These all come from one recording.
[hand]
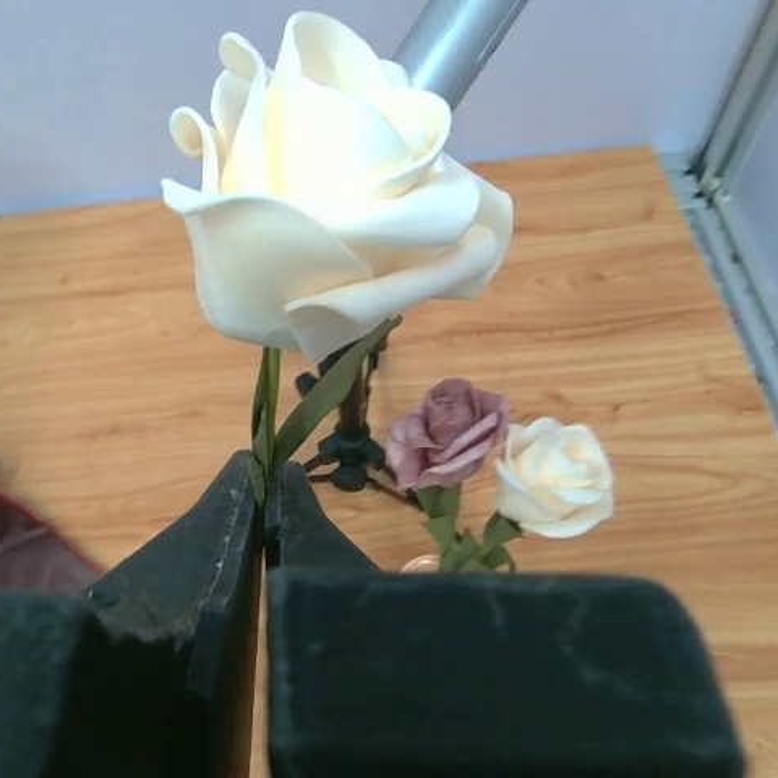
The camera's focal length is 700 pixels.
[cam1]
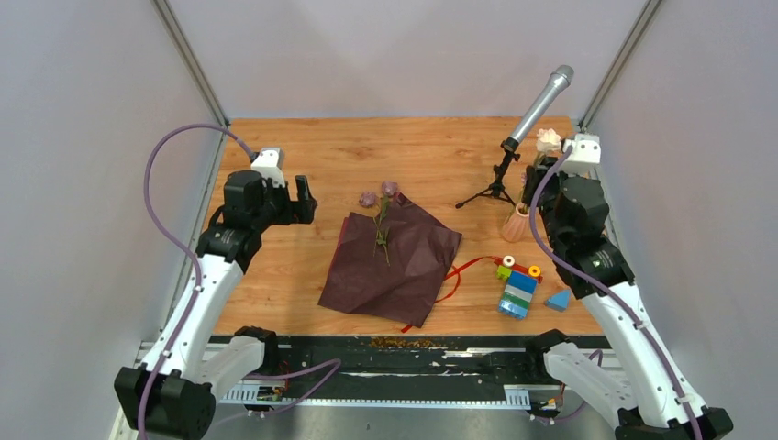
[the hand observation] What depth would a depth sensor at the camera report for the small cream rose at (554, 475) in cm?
24.8
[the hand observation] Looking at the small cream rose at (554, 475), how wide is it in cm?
4.1
